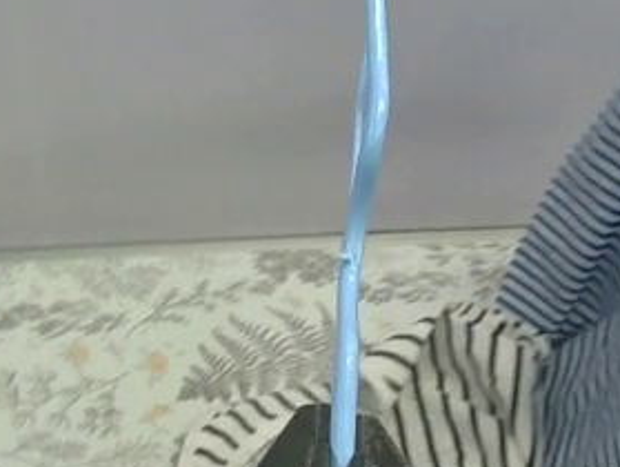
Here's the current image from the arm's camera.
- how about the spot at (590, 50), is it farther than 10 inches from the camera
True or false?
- True.
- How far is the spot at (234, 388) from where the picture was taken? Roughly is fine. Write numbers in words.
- Twenty-five inches.
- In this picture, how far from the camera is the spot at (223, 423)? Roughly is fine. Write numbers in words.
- Twenty-four inches.
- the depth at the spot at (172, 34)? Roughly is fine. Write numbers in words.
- Twenty-four inches.
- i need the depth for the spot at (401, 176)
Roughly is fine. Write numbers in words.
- Twenty-nine inches.
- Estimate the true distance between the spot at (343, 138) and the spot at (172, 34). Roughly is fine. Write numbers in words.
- Six inches.
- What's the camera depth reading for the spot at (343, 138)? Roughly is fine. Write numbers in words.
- Twenty-eight inches.
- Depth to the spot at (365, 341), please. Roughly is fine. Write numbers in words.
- Twenty-seven inches.
